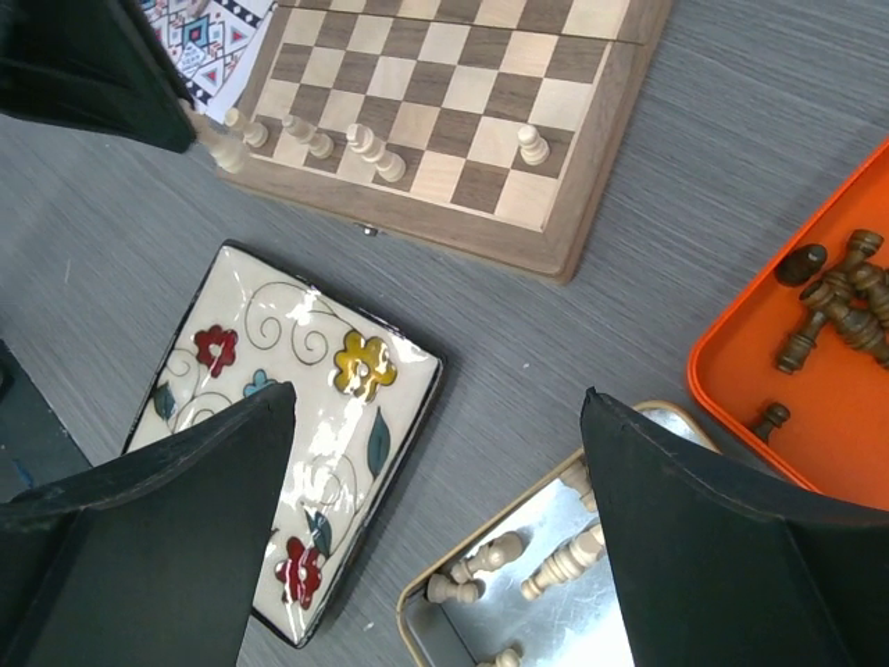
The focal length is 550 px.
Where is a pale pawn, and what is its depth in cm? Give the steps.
Pixel: (504, 548)
Opposite edges: (453, 577), (520, 540)
Size in the image = sqrt((520 - 453)^2 + (577 - 540)^2) = 77 px
Real size: about 4.4 cm
Depth = focal length * real size / size in the image = 550 * 4.4 / 77 = 31.4 cm
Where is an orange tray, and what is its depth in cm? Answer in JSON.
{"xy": [831, 445], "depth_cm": 26.7}
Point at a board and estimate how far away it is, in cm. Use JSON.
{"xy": [446, 77], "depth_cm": 35.6}
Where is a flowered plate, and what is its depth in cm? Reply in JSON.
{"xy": [257, 327], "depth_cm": 39.9}
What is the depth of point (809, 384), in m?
0.274
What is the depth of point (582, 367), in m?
0.320
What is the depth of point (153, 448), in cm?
9.8
